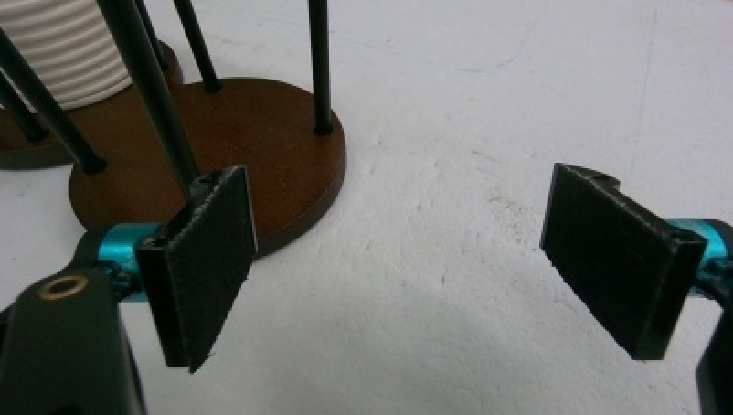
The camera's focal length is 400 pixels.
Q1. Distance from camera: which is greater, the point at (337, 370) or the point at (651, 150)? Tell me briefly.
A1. The point at (651, 150) is the farther one.

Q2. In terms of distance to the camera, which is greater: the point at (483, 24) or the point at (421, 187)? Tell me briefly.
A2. The point at (483, 24) is the more distant one.

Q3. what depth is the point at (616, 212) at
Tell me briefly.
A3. I'd estimate 7.7 cm.

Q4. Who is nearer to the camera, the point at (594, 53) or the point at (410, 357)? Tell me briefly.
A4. The point at (410, 357) is closer to the camera.

